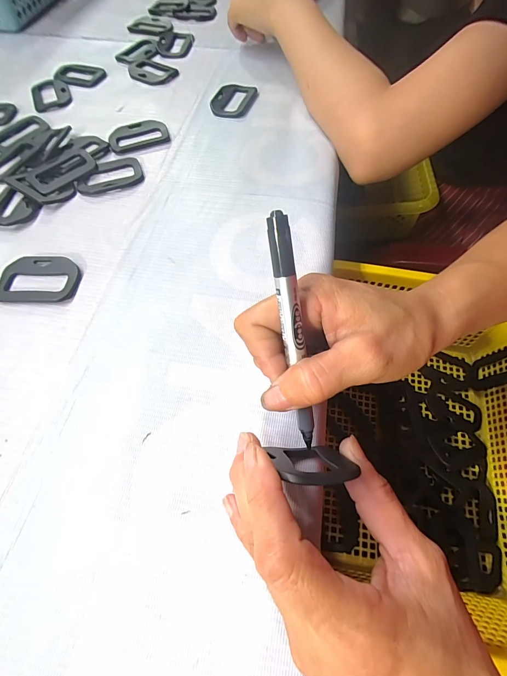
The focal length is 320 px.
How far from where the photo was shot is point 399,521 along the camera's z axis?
138 millimetres

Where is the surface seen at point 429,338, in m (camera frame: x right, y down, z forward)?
(0.087, 0.000, 0.159)

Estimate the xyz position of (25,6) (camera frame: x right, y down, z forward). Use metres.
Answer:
(-0.317, -0.460, 0.450)

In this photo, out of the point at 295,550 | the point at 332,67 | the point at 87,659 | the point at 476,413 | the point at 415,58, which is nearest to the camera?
the point at 295,550

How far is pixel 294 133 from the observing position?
13.12 inches

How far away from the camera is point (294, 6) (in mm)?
326

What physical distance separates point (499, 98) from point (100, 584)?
18.30 inches

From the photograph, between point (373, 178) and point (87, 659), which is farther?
point (373, 178)

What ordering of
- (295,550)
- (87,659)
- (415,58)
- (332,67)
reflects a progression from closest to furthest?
1. (295,550)
2. (87,659)
3. (332,67)
4. (415,58)

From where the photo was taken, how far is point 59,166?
0.31m

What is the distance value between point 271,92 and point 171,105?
0.381 feet

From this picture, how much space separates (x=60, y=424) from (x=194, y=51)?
0.48 m

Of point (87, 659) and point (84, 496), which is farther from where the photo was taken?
point (84, 496)

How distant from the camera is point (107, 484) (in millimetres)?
184

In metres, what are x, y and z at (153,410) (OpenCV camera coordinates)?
(-0.063, 0.046, 0.204)

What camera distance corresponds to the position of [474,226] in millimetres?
548

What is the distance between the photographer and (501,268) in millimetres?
194

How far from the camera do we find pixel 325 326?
161mm

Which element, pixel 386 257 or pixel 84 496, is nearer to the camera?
pixel 84 496

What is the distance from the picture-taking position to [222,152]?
0.33 meters

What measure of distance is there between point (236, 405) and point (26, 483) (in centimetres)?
12.8

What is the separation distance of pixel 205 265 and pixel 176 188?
98mm

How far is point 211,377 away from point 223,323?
0.04 m
